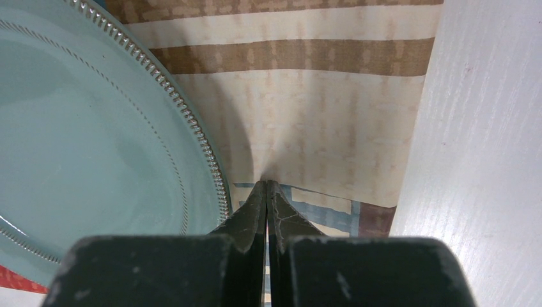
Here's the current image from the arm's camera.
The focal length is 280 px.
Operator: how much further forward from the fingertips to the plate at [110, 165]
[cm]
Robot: 1.3 cm
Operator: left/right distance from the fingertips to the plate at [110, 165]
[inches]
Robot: 3.5 in to the left
